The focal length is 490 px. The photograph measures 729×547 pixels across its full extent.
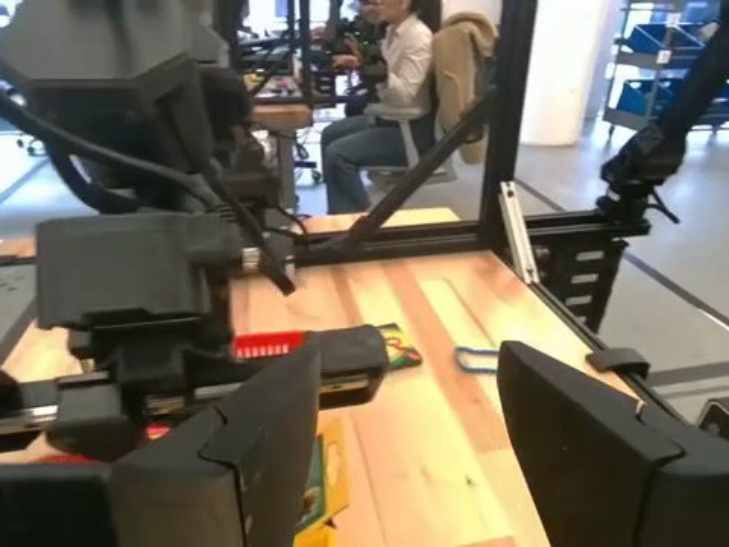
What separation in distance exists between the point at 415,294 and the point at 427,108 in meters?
1.684

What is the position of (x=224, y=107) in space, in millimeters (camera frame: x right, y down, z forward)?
(-72, -85, 252)

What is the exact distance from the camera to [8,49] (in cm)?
15.6

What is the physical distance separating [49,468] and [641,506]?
0.064 metres

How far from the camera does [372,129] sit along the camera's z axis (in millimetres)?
2335

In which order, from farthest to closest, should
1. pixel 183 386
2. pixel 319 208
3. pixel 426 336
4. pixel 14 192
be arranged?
pixel 14 192 > pixel 319 208 > pixel 426 336 > pixel 183 386

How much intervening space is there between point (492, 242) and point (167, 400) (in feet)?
2.047

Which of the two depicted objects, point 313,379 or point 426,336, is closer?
point 313,379

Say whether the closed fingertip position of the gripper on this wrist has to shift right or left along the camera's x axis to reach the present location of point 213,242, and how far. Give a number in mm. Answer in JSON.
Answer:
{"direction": "left", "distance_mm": 60}

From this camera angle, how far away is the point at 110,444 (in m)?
0.176

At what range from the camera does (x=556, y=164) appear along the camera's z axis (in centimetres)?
379.0

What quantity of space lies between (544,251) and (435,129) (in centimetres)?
156.4

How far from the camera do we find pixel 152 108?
0.560ft

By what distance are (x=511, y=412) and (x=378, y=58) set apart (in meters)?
2.287

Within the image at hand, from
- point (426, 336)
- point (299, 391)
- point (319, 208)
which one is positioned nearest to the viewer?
point (299, 391)

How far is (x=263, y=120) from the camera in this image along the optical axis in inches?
74.01

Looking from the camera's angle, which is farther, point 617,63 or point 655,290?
point 617,63

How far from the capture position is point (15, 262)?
688 millimetres

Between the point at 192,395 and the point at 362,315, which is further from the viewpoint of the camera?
the point at 362,315

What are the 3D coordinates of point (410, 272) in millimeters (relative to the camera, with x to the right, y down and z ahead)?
(66, -1, 696)

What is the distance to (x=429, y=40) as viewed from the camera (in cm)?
205.1

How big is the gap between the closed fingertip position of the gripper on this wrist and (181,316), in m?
0.086

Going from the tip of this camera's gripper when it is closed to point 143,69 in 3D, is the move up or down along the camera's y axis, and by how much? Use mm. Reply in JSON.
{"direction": "up", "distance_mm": 87}

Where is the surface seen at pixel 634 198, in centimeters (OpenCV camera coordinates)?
(42.8, -11.9, 77.2)

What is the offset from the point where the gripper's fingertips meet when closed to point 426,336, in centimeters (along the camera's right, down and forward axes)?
(5.8, 5.1, 44.9)

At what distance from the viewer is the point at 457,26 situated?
201.6 centimetres

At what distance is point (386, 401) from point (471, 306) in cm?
20.5
